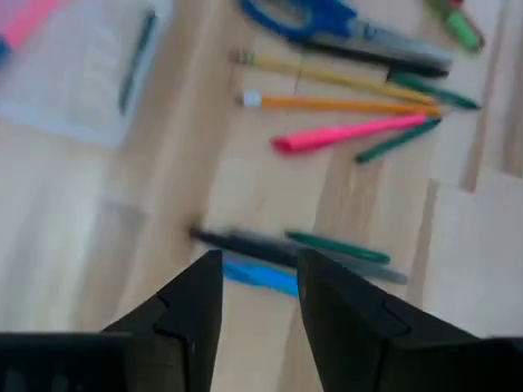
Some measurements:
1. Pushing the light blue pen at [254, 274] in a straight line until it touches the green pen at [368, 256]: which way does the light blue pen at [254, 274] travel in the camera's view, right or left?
right
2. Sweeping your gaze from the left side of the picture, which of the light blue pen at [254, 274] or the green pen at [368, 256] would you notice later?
the green pen
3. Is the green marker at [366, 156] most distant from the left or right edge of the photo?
left
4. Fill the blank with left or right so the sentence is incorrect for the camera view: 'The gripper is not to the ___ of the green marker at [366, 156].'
left
